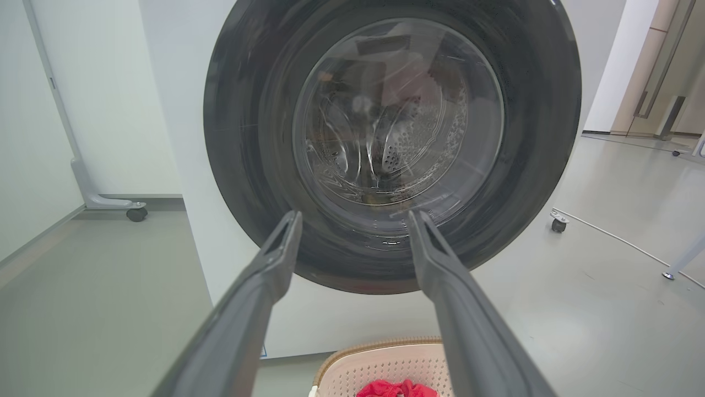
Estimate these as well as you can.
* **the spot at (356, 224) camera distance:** 16.9 inches
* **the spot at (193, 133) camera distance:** 13.5 inches
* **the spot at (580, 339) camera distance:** 27.6 inches
